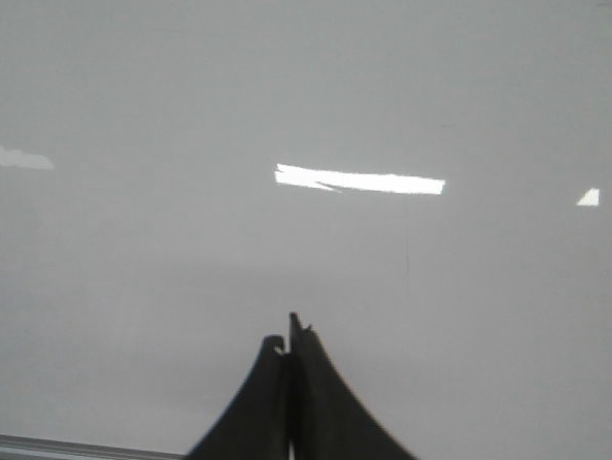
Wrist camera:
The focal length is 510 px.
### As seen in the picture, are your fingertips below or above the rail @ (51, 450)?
The fingertips appear above the rail @ (51, 450) in the picture.

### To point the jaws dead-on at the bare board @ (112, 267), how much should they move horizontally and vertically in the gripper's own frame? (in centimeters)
Move 12.4 centimetres left and 7.7 centimetres down.

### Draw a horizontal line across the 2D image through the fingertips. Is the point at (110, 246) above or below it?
The point at (110, 246) appears above the fingertips in the 2D image.

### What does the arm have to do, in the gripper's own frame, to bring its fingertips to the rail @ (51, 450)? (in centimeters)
Move the gripper 17.3 centimetres left, 20.7 centimetres down and 19.4 centimetres forward.

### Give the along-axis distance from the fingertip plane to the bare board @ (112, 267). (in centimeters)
Still 22.8 centimetres.

